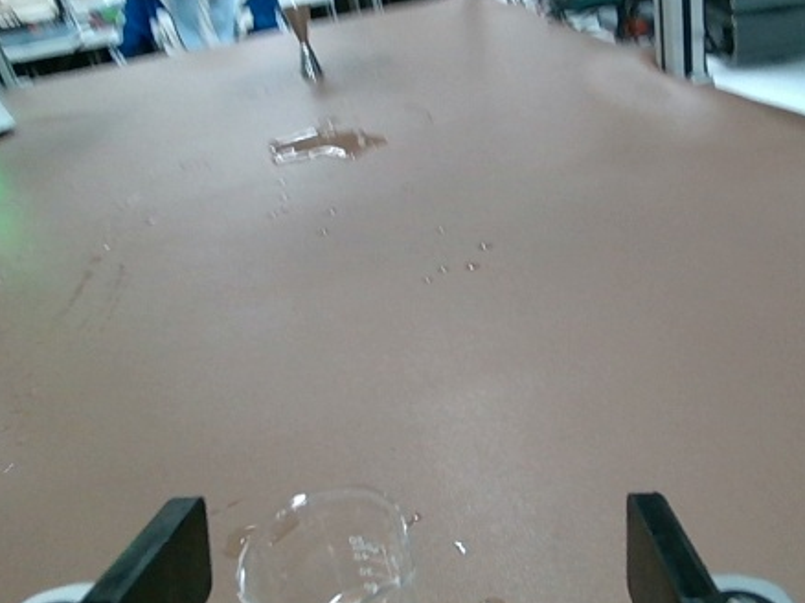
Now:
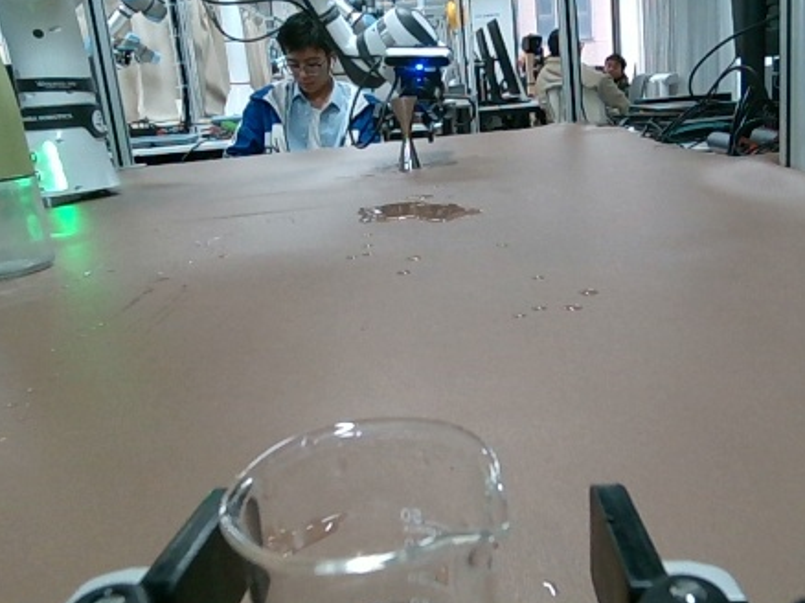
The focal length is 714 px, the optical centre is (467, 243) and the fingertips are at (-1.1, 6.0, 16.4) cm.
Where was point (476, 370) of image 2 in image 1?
[400, 350]
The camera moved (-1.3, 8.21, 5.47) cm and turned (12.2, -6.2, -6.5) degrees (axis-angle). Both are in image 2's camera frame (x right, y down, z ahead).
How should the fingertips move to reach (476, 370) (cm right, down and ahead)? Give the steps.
Same point in image 1: (400, 350)
Lens distortion: small
With the camera's turn undone = (400, 350) rotated by (-12.2, 6.2, 6.5) degrees = (455, 507)
Disparity in y = 507 - 370 = 137 px
Pixels from centre = 507 - 243 = 264 px
Depth = (focal length * move down - pixels from centre * move ahead) / disparity = (714 * 8.21 - 264 * 5.47) / 137 = (5861.94 - 1444.08) / 137 = 4417.86 / 137 = 32.2 cm
Right of the camera = (x - centre x) * depth / focal length = (476 - 467) * 32.2 / 714 = 0.4 cm
Down from the camera = (y - centre y) * depth / focal length = (370 - 243) * 32.2 / 714 = 5.7 cm
From the fingertips = (right, down, depth) - fingertips = (0.4, 5.7, 32.2) - (-1.1, 6.0, 16.4) = (1.5, -0.3, 15.8) cm
Would the fingertips close on that exact spot? no
